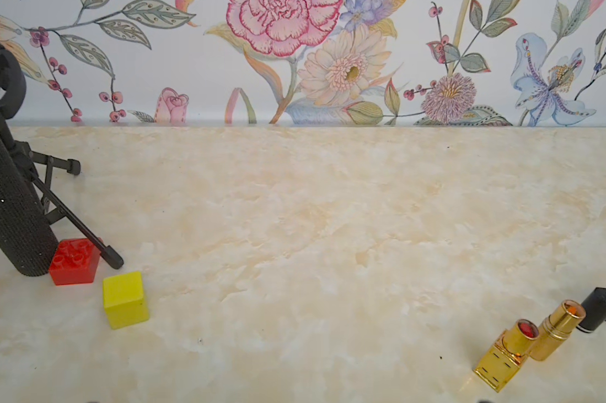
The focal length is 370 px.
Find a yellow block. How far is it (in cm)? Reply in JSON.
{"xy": [123, 288], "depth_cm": 30.0}
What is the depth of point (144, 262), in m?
0.36
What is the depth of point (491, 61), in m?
0.60
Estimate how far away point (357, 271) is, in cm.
37.3
